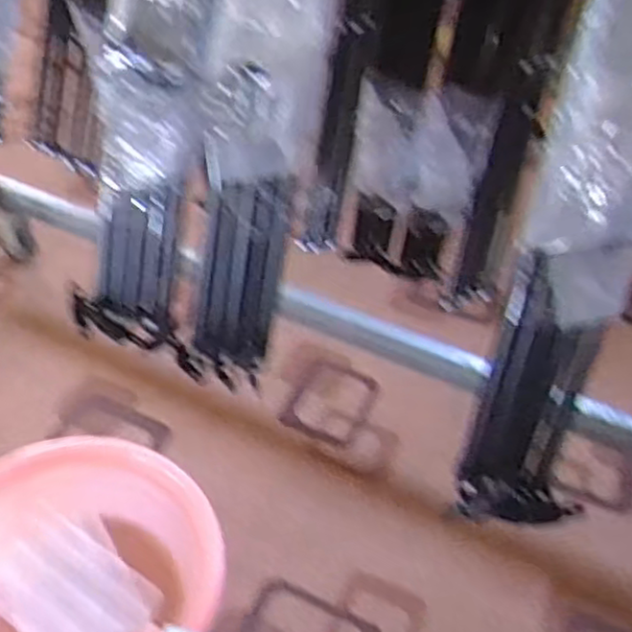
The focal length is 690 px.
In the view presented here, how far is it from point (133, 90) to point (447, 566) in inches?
31.72

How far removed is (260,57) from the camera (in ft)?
1.177

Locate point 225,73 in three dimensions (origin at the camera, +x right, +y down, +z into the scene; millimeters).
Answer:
(-47, -123, 359)

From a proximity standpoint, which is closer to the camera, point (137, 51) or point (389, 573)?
point (137, 51)

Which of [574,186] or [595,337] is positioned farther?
[595,337]

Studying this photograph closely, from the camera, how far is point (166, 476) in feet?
2.977

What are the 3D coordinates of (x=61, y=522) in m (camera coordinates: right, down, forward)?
(-0.352, 0.286, 0.908)

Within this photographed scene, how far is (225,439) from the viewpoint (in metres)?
1.140

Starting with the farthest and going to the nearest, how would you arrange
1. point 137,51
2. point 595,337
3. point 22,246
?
1. point 22,246
2. point 137,51
3. point 595,337

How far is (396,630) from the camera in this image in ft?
3.034

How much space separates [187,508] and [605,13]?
750 mm

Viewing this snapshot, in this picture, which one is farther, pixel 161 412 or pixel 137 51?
pixel 161 412

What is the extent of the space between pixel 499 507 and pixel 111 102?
0.989ft

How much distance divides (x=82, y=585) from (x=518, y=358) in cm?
75.5

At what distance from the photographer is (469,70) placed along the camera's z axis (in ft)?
1.841

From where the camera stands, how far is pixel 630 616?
0.974 meters

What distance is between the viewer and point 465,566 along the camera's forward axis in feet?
3.203

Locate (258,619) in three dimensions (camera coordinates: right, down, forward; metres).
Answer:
(-0.078, 0.408, 0.908)

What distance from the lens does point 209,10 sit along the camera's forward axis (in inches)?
14.37

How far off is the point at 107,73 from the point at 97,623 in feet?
2.422

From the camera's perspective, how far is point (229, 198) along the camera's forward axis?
15.46 inches

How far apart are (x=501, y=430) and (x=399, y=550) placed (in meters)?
0.695

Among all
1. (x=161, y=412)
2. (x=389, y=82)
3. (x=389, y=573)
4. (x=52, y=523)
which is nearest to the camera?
(x=389, y=82)
